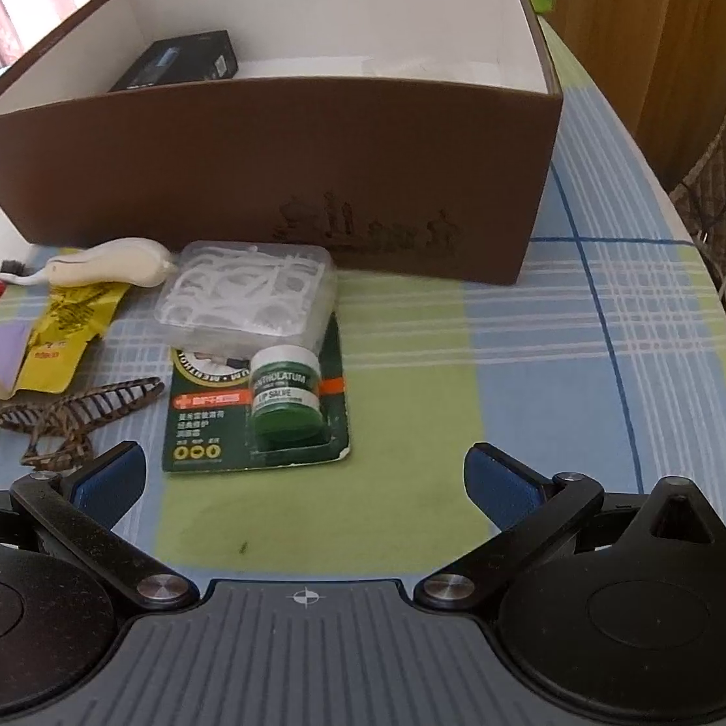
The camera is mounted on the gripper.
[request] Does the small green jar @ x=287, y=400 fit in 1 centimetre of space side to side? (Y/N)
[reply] N.
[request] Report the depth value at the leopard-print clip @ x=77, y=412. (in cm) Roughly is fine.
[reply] About 24 centimetres.
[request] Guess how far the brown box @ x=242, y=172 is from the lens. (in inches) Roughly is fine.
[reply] About 9 inches.
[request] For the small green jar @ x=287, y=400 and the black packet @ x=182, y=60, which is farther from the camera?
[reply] The black packet.
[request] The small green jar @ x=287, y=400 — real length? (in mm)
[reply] About 45 millimetres.
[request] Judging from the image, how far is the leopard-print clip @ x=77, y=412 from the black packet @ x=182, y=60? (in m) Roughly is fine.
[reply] About 0.29 metres.
